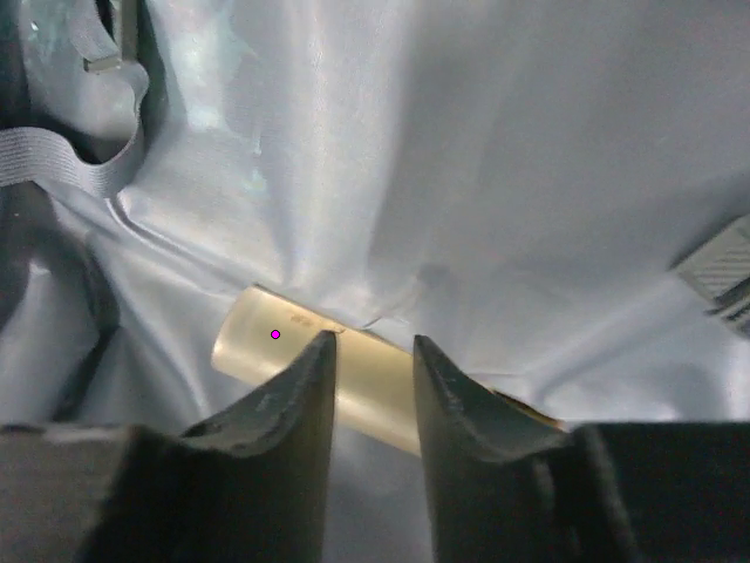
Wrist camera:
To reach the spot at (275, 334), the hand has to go left.
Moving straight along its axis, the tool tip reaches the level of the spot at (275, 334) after 3.6 cm.
